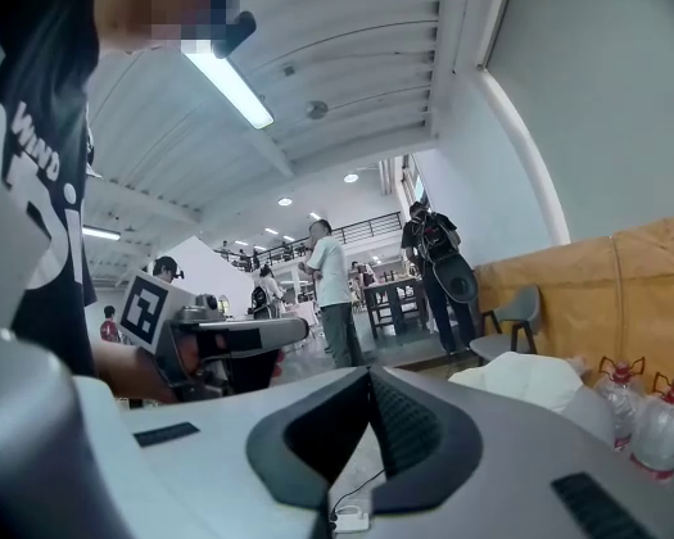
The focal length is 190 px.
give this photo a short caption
gripper view of a busy indoor hall

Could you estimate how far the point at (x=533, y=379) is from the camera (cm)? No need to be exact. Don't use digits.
fifty centimetres

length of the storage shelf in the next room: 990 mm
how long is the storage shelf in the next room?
the storage shelf is listed as 990 mm long.

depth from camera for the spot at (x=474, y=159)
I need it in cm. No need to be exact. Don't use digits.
one hundred thirty-eight centimetres

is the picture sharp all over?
no, it's a bit soft and grainy, especially toward the background.

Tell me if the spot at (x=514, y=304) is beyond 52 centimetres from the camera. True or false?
true

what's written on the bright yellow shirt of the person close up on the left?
the shirt is black, and it says "wind"

